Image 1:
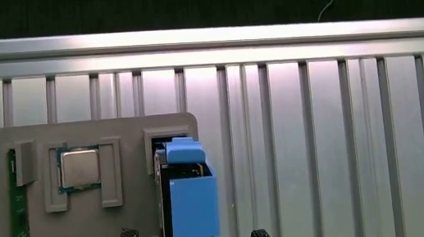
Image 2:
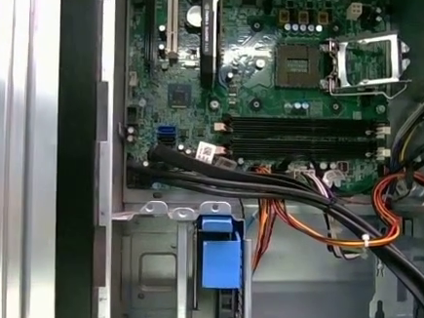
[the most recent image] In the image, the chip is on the right.
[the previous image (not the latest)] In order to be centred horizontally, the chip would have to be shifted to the right.
